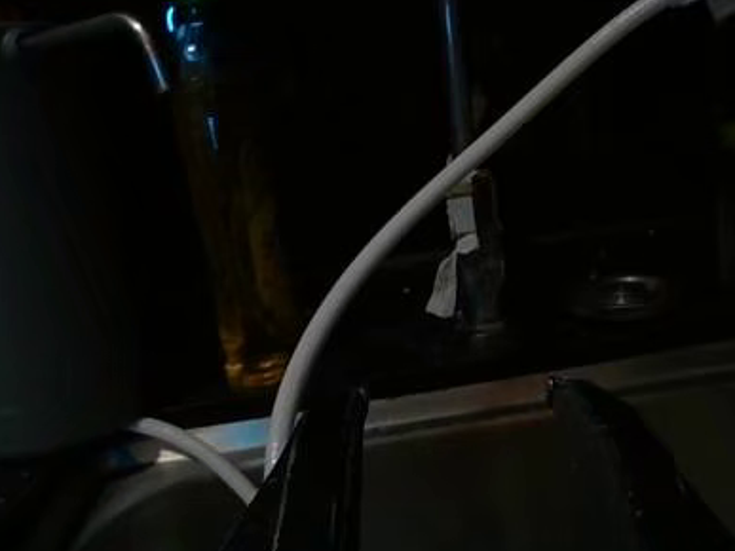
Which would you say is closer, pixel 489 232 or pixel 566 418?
pixel 566 418

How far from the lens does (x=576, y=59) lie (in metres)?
0.402

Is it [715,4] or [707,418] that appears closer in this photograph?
[715,4]

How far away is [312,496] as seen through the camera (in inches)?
3.05

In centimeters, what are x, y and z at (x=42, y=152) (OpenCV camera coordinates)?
(-17.8, -6.7, 43.4)

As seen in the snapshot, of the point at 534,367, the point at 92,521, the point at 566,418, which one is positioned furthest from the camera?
the point at 534,367

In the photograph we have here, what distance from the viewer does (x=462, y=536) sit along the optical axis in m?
0.496

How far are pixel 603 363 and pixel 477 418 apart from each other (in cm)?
9.3

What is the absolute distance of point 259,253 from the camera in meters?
0.506

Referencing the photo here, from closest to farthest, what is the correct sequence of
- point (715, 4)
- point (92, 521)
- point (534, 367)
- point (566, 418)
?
point (566, 418) → point (715, 4) → point (92, 521) → point (534, 367)

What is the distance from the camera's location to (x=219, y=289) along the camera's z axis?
0.514 meters

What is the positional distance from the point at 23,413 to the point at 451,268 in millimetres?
277

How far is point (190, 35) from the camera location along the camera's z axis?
487 millimetres

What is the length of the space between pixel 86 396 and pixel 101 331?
0.130 feet

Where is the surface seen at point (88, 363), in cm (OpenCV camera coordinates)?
(-16.6, 5.3, 46.6)

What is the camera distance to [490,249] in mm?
492

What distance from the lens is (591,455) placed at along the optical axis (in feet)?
0.285

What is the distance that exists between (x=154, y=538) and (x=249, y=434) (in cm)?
8.5

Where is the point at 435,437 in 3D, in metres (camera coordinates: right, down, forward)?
(0.044, 0.103, 0.487)

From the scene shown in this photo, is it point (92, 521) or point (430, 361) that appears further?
point (430, 361)

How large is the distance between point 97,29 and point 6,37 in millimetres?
75

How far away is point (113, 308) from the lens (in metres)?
0.477

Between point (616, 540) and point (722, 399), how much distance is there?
0.459 meters
